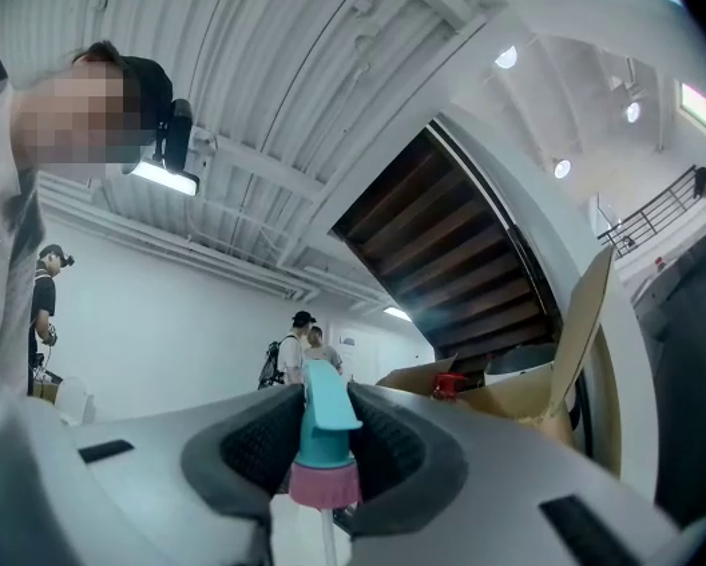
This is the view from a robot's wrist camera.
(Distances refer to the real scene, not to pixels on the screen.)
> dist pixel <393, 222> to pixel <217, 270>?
approx. 2.16 metres
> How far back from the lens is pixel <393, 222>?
approx. 1.83 metres
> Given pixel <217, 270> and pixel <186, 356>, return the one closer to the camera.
pixel <186, 356>
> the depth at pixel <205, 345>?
approx. 1.89 metres
